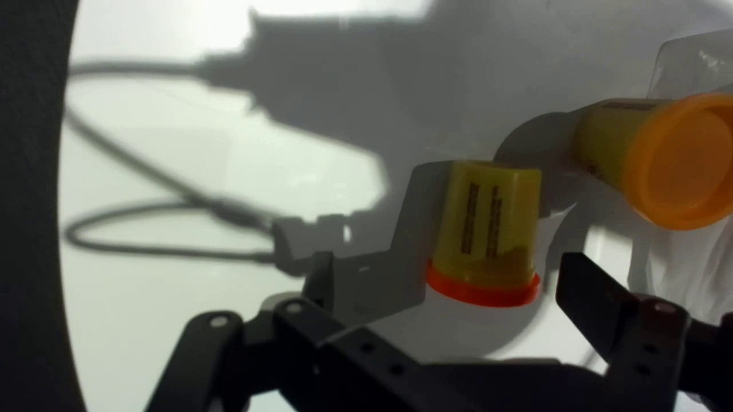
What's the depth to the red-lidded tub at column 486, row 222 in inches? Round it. 7
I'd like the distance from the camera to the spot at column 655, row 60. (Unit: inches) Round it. 8
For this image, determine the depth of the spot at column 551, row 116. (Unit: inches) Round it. 8
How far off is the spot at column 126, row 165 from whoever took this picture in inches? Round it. 8
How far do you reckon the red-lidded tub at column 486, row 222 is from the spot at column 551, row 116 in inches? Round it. 3
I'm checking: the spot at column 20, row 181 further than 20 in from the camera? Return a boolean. False
